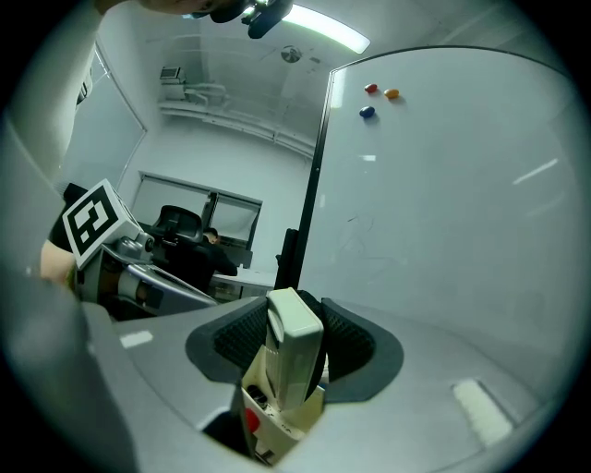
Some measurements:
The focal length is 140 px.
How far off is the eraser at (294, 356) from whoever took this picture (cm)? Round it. 7 centimetres.
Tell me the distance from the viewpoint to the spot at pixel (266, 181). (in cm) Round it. 212 centimetres.
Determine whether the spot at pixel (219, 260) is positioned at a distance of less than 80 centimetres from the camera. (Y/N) N.
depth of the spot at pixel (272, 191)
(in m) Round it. 2.15 metres.
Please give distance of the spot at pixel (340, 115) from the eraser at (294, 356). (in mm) 377 millimetres.
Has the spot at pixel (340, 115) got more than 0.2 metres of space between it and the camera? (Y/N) Y.
